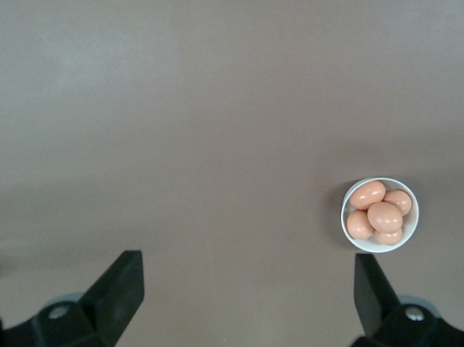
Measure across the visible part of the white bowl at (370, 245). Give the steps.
True span ≈ 11.8 cm
Edges: (341, 215), (418, 215)
Span in pixels = 418 − 341 = 77 px
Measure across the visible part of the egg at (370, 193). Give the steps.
True span ≈ 5.7 cm
Edges: (350, 204), (384, 187)
Span in pixels = √((384 − 350)² + (204 − 187)²) = 38 px
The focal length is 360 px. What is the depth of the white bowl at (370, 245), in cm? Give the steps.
Depth = focal length × true span / span in pixels = 360 × 11.8 / 77 = 55.2 cm
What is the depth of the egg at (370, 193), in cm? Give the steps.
Depth = focal length × true span / span in pixels = 360 × 5.7 / 38 = 54.0 cm
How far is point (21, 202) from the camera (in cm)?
57.6
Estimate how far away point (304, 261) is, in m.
0.600
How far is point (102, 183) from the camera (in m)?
0.574
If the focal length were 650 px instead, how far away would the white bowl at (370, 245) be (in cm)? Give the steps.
Depth = focal length × true span / span in pixels = 650 × 11.8 / 77 = 99.6 cm
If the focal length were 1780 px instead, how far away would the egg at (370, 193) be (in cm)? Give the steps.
Depth = focal length × true span / span in pixels = 1780 × 5.7 / 38 = 267.0 cm
